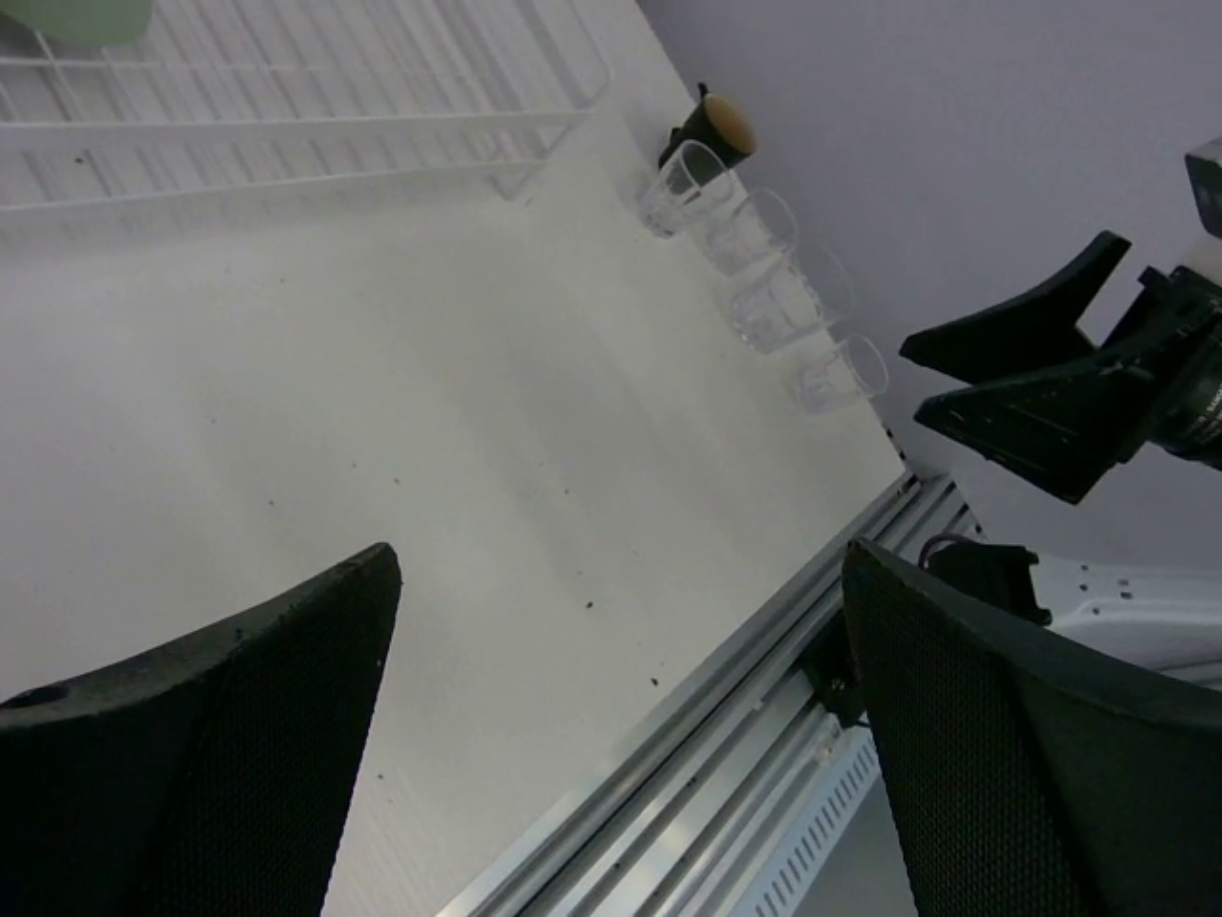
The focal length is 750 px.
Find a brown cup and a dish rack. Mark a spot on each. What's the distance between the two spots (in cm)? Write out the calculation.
Brown cup: at (715, 123), depth ≈ 68.8 cm
Dish rack: at (243, 104), depth ≈ 47.2 cm
Offset across the image ≈ 33.8 cm
Depth offset = 68.8 − 47.2 = 21.6 cm
Distance = √(offset across the image² + depth offset²) = √(33.8² + 21.6²) = 40.1 cm
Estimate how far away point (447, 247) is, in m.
0.534
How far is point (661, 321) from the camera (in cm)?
65.6
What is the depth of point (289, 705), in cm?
10.1
